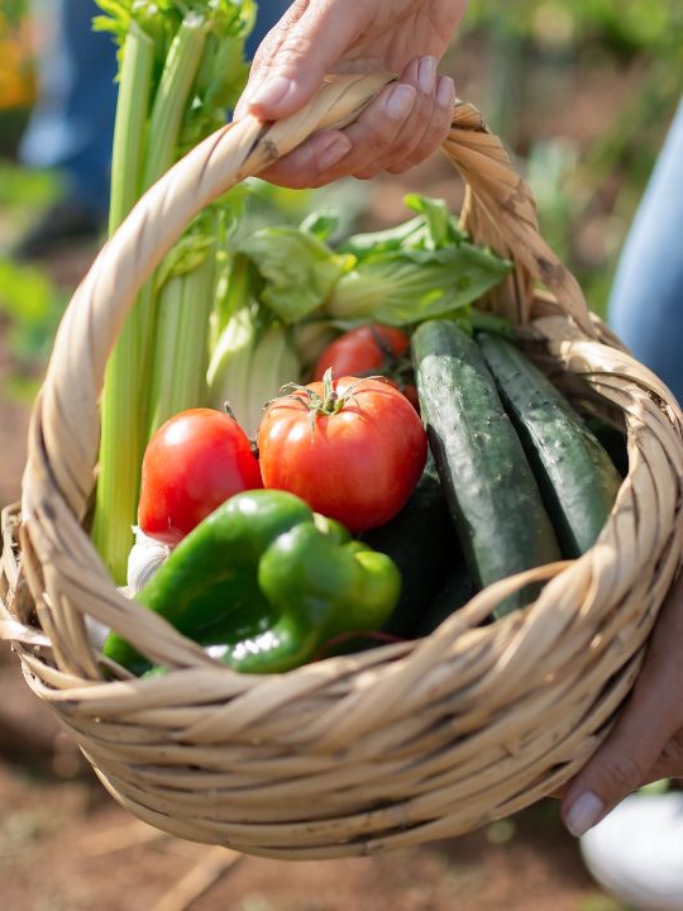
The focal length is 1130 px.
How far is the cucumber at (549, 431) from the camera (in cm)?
138.3
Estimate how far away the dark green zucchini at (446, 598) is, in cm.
138.4
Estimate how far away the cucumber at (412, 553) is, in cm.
145.6
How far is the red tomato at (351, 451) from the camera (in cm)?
139.0
